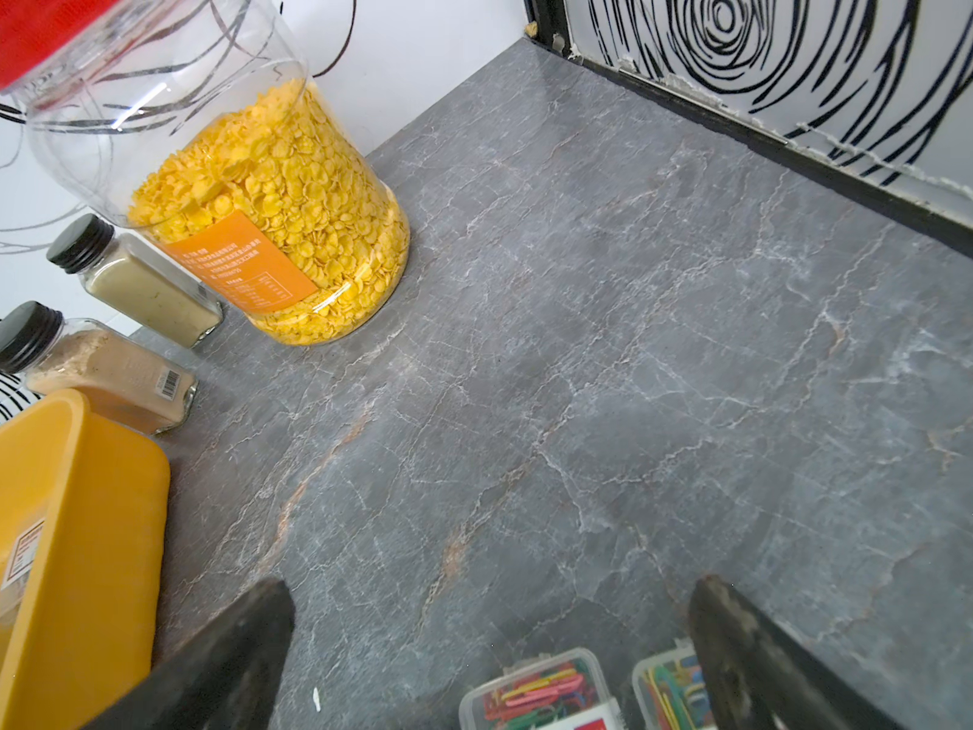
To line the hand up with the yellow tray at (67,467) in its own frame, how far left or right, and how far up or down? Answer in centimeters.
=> left by 22.7, down by 5.5
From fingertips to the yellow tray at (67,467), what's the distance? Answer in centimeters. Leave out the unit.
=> 25.6
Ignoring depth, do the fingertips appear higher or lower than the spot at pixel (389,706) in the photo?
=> higher
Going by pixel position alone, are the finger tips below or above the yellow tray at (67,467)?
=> below
